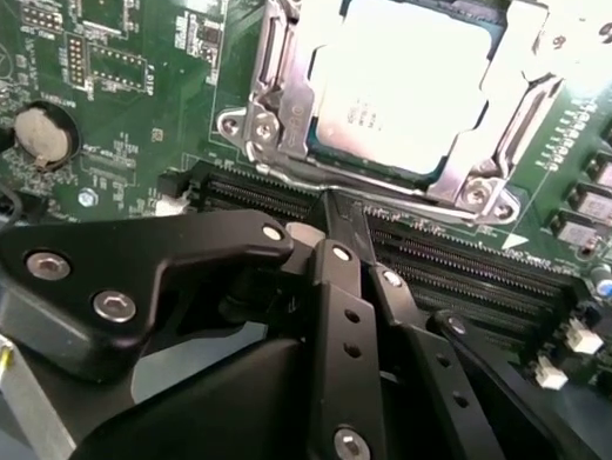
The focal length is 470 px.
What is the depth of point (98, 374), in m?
0.072
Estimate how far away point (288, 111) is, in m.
0.142
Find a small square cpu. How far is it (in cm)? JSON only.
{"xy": [412, 87], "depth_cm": 13.0}
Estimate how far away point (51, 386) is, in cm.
6.9
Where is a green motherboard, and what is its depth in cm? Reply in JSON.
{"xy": [91, 46], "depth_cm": 15.0}
